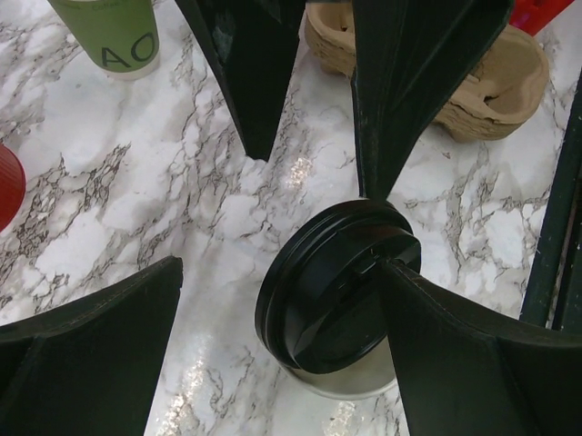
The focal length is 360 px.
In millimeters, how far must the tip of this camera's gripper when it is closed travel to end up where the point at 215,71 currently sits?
88

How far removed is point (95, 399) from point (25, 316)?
0.786ft

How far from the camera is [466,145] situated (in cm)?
35.7

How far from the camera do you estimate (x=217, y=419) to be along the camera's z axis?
10.17 inches

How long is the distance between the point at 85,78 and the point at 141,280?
1.014 feet

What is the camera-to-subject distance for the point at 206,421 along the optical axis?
0.257 metres

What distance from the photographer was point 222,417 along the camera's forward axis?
259 millimetres

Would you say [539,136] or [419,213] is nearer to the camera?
[419,213]

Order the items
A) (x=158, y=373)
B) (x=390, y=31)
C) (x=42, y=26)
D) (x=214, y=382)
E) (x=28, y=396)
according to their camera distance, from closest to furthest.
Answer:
(x=28, y=396) < (x=390, y=31) < (x=158, y=373) < (x=214, y=382) < (x=42, y=26)

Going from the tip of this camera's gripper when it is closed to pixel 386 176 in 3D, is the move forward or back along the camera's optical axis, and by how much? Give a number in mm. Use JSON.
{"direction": "back", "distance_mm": 18}

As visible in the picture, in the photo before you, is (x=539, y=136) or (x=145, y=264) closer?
(x=145, y=264)

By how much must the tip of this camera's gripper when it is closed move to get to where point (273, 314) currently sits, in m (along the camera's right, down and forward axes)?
(-0.002, 0.020, -0.002)

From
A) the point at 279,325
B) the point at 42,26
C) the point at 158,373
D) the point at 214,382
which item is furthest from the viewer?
the point at 42,26

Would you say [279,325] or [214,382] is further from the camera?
[214,382]

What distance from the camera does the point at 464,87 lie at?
34.1cm

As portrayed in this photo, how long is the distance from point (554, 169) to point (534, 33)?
0.139m

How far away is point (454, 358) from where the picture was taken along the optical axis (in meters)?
0.080

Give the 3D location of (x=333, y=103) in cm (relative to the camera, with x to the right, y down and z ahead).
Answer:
(4.0, -12.0, 35.7)

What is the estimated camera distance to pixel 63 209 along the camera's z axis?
0.968 feet

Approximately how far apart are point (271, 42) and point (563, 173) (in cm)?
34.9

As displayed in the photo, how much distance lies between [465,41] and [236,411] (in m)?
0.266

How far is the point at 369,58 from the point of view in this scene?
0.336 ft

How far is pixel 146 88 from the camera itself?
0.340 m

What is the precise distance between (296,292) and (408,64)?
0.093m

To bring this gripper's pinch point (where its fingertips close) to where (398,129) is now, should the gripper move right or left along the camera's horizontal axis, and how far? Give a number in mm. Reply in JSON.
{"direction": "right", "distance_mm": 43}

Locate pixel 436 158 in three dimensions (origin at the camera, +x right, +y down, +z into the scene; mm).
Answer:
(141, -63, 349)

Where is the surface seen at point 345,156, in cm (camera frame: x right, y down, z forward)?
(4.9, -6.2, 33.9)
